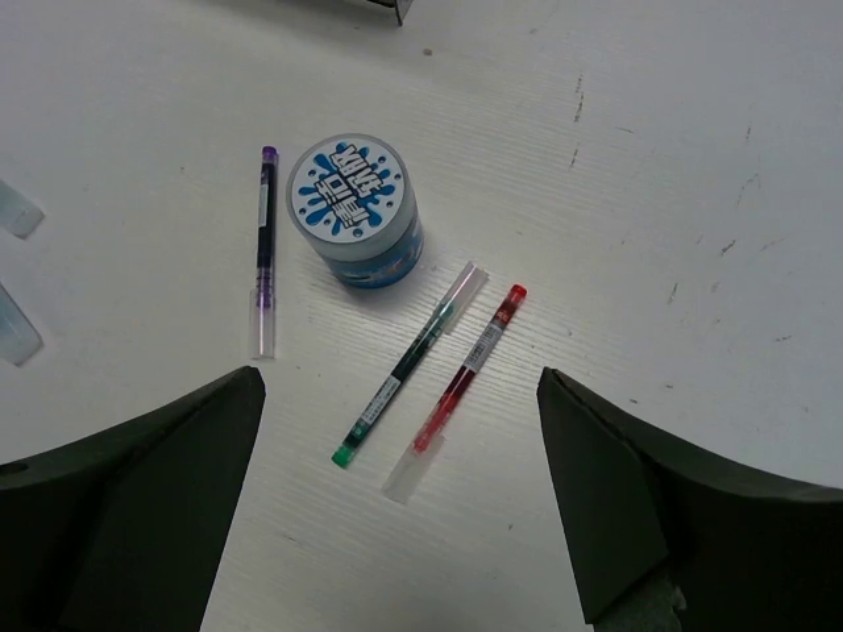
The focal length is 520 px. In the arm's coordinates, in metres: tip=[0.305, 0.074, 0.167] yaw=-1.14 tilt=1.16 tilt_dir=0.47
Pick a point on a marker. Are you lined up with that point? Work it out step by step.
Marker: pixel (12, 210)
Where the gripper would land if lowered vertically: (435, 422)
Offset right in the image ≈ -0.294 m
Offset up in the image ≈ 0.146 m
Image right, in the arm's axes = (cos(yaw), sin(yaw)) = (cos(-1.14), sin(-1.14)) = (0.418, -0.909)
Image up, in the arm's axes = (-sin(yaw), cos(yaw)) = (0.909, 0.418)
Move = offset right * image right + offset up * image up = -0.294 * (0.418, -0.909) + 0.146 * (0.909, 0.418) = (0.010, 0.328) m
New position = tip + move = (0.305, 0.074) + (0.010, 0.328) = (0.315, 0.402) m
Length of the move = sqrt(0.010^2 + 0.328^2) = 0.328 m
Lined up (within 0.02 m)? 0.328 >= 0.02, so no
